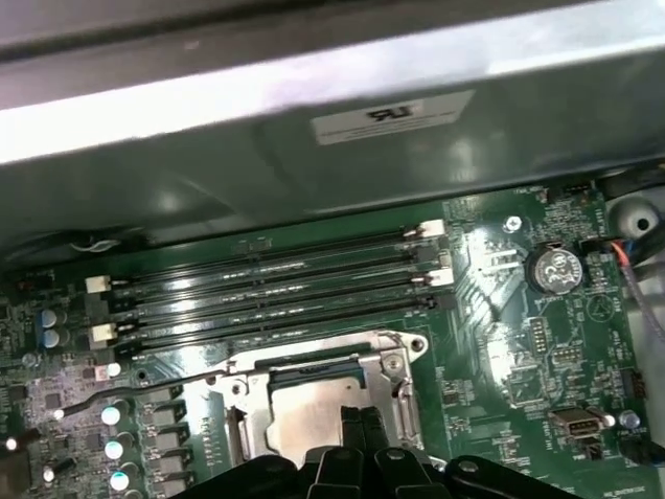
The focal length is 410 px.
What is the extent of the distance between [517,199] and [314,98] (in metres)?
0.146

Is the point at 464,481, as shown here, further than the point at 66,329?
No

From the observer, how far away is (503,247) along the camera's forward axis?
7.37 inches

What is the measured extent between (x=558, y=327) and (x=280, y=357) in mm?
126

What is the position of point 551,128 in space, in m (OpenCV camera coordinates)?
(0.058, -0.032, 0.109)

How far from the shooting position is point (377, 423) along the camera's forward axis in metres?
0.137

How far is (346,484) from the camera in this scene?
0.090 meters

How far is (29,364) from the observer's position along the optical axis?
0.187 meters

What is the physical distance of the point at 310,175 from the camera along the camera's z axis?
119mm

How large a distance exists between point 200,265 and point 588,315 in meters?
0.177

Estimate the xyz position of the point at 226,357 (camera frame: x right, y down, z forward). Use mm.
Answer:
(-48, 49, 186)

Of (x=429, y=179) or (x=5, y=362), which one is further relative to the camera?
(x=5, y=362)

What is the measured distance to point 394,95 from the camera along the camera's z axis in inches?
2.85

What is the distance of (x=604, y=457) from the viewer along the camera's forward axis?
0.594 ft

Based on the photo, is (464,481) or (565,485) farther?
(565,485)

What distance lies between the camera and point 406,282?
7.22 inches

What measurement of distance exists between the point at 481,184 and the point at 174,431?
0.565 feet
